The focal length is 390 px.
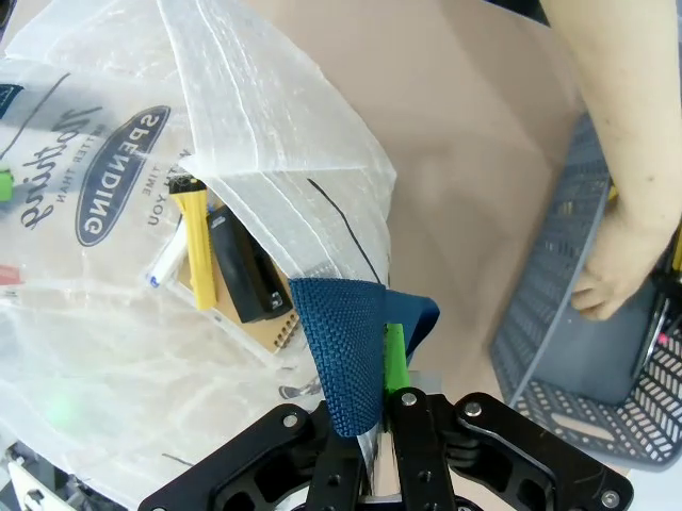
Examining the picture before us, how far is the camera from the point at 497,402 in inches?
3.82

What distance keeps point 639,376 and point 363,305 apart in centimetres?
39.5

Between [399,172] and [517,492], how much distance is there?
0.289 m

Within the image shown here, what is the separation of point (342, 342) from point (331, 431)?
1.00 inches

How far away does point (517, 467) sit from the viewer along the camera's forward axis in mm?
81

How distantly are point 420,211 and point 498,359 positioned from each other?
146 millimetres

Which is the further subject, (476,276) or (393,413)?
(476,276)

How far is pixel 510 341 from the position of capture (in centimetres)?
29.2

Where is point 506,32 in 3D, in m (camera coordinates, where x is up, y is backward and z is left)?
(0.226, -0.310, -0.157)

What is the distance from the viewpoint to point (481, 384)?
1.145 ft

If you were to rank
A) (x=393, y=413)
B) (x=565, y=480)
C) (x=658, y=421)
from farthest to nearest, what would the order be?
(x=658, y=421), (x=393, y=413), (x=565, y=480)

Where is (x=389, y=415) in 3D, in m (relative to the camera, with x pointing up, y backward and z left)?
(-0.044, -0.104, -0.012)

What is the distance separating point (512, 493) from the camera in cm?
8.5

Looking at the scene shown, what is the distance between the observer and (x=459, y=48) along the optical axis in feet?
1.038

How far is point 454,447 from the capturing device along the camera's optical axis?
9.6cm

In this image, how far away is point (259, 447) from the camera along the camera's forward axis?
0.087 m

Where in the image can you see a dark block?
(247, 272)

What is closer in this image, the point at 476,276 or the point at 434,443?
the point at 434,443
